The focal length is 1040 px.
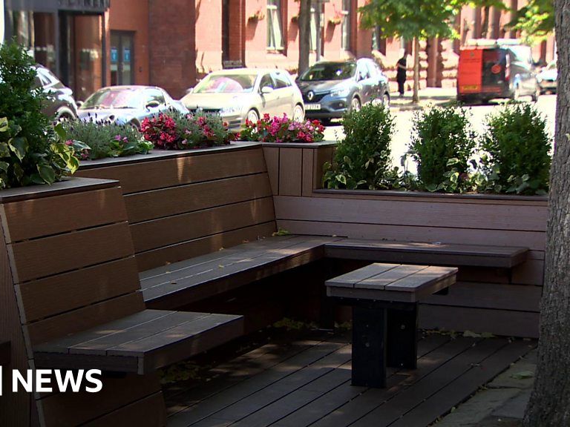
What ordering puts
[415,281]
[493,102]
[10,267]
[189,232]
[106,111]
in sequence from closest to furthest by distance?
[10,267] < [415,281] < [189,232] < [106,111] < [493,102]

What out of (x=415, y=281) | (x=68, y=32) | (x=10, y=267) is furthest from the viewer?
(x=68, y=32)

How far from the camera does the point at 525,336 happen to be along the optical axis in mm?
7423

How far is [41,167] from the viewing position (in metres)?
4.97

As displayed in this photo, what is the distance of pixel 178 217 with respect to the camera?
7.01 m

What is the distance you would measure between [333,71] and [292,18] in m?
9.00

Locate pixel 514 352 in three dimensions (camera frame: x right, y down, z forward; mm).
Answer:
(1548, 938, 7072)

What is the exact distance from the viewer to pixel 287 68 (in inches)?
1433

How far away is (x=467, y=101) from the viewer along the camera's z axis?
3631 centimetres

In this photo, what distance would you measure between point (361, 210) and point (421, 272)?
1.55m

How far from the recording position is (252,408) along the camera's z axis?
573 centimetres

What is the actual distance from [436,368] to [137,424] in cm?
228

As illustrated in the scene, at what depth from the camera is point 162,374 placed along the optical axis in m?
6.37

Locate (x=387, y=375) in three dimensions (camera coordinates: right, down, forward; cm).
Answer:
(63, 100, 645)

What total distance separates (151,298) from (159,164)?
1422mm

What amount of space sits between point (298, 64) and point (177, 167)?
91.1ft

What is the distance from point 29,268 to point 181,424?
4.40ft

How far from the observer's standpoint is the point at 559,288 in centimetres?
498

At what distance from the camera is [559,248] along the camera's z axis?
16.3 ft

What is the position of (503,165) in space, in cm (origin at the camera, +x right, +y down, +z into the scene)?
(158, -35, 761)

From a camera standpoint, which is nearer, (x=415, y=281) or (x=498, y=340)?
(x=415, y=281)

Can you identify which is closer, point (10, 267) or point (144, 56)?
point (10, 267)

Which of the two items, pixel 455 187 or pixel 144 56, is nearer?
pixel 455 187
